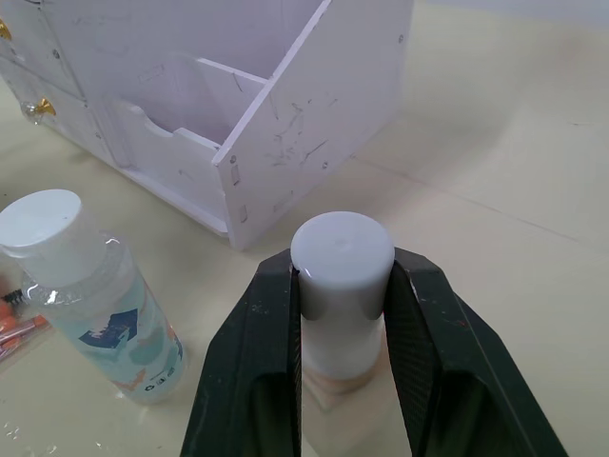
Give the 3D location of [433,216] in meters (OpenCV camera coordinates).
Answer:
(0.083, -0.005, 0.247)

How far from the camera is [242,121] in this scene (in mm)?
177

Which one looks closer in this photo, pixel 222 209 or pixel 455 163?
pixel 222 209

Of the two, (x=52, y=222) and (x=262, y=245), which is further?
(x=262, y=245)

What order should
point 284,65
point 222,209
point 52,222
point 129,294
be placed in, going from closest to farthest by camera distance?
1. point 52,222
2. point 129,294
3. point 284,65
4. point 222,209

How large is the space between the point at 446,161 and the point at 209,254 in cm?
18.8

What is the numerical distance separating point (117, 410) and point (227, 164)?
0.401 feet

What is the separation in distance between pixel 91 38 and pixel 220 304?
165 millimetres

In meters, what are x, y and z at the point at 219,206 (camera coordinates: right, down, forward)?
(-0.049, -0.011, 0.211)

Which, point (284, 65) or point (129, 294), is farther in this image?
point (284, 65)

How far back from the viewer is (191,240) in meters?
0.234

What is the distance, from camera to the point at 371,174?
0.278 m

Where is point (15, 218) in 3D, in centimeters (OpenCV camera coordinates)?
(-7.9, -0.2, 10.1)

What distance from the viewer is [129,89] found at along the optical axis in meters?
0.239

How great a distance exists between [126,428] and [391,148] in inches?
9.89

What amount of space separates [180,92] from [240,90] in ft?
0.210

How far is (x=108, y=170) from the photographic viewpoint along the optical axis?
11.13 inches

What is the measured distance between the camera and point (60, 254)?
100mm

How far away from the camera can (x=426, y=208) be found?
0.252m

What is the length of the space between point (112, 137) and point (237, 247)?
4.57 inches

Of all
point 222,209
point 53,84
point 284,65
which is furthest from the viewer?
point 53,84

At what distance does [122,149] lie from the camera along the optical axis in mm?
254

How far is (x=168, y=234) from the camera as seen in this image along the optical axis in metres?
0.238
